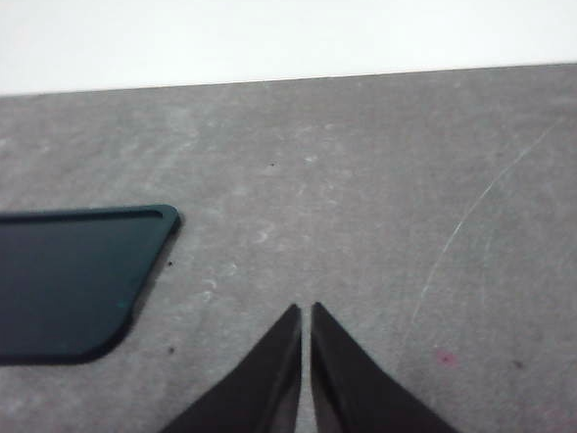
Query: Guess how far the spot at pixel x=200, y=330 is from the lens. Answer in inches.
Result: 11.0 inches
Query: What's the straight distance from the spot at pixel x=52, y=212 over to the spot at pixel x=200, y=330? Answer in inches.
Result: 8.9 inches
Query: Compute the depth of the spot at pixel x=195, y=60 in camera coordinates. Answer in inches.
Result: 27.2 inches
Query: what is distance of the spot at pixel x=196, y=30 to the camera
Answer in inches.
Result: 26.2 inches
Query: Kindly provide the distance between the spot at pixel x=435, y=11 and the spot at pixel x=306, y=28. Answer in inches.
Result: 7.2 inches
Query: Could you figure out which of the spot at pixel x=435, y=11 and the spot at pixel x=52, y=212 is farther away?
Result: the spot at pixel x=435, y=11
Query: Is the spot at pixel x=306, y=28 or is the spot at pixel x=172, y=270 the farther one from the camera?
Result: the spot at pixel x=306, y=28
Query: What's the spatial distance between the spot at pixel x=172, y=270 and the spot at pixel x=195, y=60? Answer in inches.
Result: 18.2 inches
